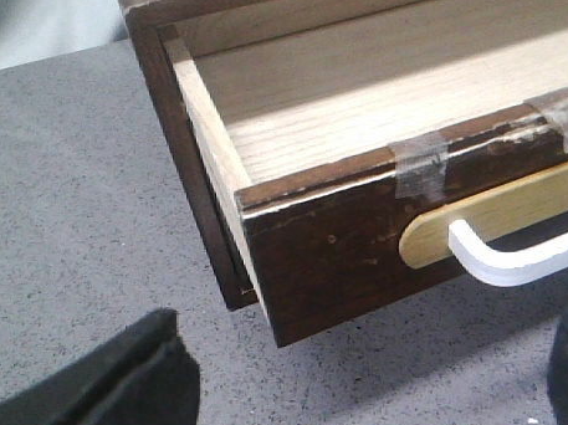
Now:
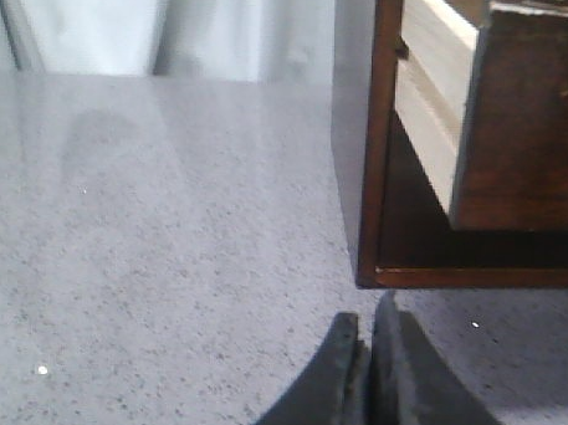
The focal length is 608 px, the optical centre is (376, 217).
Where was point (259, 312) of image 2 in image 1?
hidden
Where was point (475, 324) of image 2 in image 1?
hidden
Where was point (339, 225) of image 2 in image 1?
[194, 236]
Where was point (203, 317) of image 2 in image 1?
hidden
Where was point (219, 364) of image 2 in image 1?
out of view
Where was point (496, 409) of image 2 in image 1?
[366, 401]
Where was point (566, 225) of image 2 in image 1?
[370, 310]
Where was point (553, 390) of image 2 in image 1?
[410, 364]
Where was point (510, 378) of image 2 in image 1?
[374, 364]
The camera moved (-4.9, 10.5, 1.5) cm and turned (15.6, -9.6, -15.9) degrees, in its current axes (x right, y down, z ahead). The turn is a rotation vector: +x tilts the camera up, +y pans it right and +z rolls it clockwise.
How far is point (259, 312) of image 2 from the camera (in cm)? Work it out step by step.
Same point in image 1: hidden, so can't triangulate
Depth by eye ≈ 34.4 cm
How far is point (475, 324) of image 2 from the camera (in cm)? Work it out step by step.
Same point in image 1: hidden, so can't triangulate
Depth by eye ≈ 34.8 cm
